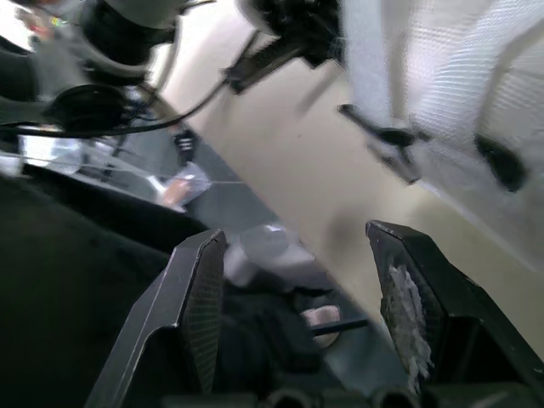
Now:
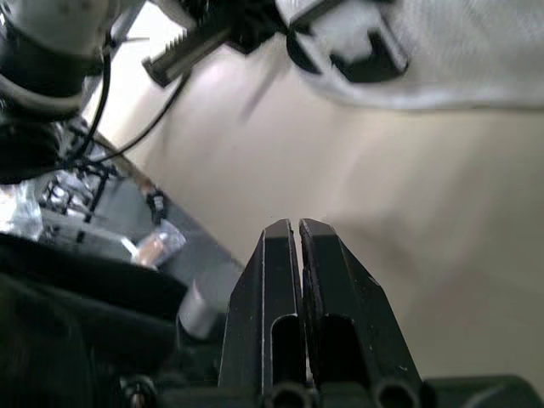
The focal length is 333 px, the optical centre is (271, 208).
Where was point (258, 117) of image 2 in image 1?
[317, 114]
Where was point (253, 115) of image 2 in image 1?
[312, 110]
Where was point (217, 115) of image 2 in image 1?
[275, 100]
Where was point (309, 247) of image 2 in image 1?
on the gripper
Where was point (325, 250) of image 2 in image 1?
on the gripper
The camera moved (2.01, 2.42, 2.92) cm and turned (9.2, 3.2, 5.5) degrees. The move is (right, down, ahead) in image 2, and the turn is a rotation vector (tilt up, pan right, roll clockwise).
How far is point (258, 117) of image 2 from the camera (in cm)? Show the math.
Match in image 1: (317, 114)
Lens distortion: small
Without the rotation = (317, 114) rotated by (-9.2, -3.2, -5.5) degrees = (291, 167)
Disparity in y = 167 − 117 = 50 px
Pixels from centre = 167 − 208 = -41 px
Depth = (focal length × move down − pixels from centre × move ahead) ÷ disparity = (333 × 2.42 − (-41) × 2.92) ÷ 50 = (805.86 − (-119.72)) ÷ 50 = 925.58 ÷ 50 = 18.5 cm
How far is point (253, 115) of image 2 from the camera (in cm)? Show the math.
Match in image 1: (312, 110)
Lens distortion: small
Without the rotation = (312, 110) rotated by (-9.2, -3.2, -5.5) degrees = (285, 164)
Disparity in y = 164 − 115 = 49 px
Pixels from centre = 164 − 208 = -44 px
Depth = (focal length × move down − pixels from centre × move ahead) ÷ disparity = (333 × 2.42 − (-44) × 2.92) ÷ 49 = (805.86 − (-128.48)) ÷ 49 = 934.34 ÷ 49 = 19.1 cm
